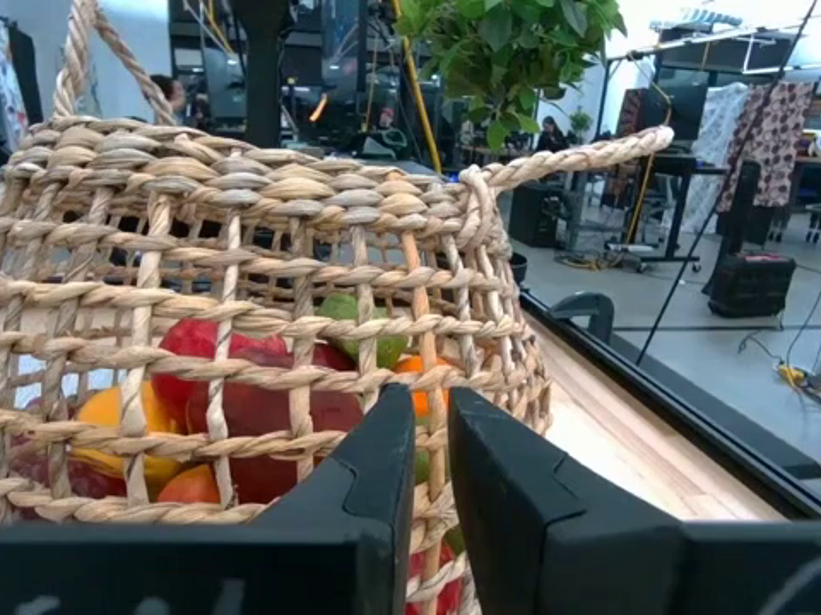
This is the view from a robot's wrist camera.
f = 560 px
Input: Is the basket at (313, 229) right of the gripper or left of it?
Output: My answer: left.
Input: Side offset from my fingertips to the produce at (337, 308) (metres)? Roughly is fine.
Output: Approximately 0.03 m left.
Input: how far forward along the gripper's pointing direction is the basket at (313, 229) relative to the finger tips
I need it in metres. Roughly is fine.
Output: Still 0.11 m.
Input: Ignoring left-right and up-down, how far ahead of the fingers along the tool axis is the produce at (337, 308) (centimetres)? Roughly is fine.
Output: 10 cm more.
